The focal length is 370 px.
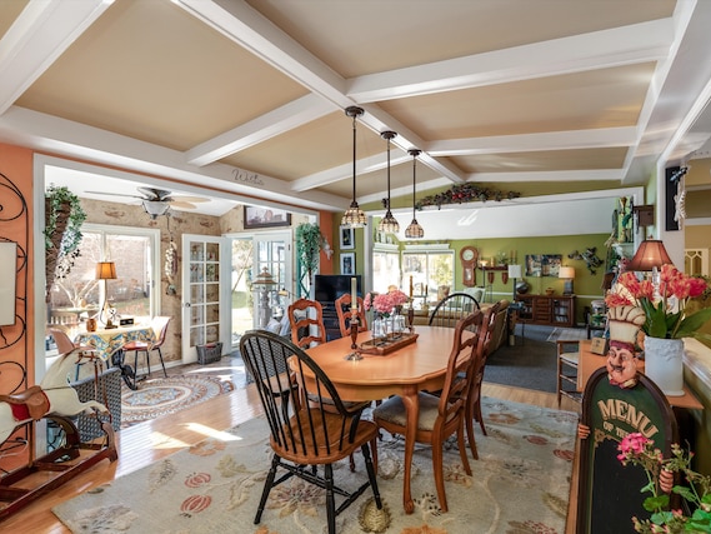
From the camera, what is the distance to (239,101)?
101 inches

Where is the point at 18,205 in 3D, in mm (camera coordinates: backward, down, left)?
(-2662, -421, 2314)

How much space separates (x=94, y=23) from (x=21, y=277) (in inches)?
73.3

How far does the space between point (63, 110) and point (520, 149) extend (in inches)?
134

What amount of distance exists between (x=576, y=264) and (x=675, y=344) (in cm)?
813

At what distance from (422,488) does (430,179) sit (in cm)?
394

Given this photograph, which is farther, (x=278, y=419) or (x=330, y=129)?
(x=330, y=129)

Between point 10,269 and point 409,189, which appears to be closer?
point 10,269

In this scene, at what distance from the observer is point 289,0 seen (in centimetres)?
165

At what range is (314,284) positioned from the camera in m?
5.67

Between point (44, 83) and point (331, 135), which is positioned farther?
point (331, 135)

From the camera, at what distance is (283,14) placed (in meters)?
1.74

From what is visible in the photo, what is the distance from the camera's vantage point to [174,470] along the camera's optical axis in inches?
103

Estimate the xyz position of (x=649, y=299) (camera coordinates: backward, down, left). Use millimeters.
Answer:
(-1848, 166, -1503)

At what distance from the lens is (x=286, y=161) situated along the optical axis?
12.8ft

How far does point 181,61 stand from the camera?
207 centimetres

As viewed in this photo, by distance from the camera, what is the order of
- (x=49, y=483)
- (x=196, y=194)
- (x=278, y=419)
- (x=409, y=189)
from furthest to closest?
(x=409, y=189) → (x=196, y=194) → (x=49, y=483) → (x=278, y=419)

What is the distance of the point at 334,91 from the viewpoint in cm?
228

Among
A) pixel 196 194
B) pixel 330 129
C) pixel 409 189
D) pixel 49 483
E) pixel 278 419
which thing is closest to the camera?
pixel 278 419

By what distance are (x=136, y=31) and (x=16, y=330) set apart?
2198 mm

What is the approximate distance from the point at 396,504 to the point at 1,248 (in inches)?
118

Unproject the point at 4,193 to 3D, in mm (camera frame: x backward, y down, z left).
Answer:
(-2609, -496, 2357)

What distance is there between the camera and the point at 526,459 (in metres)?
2.59
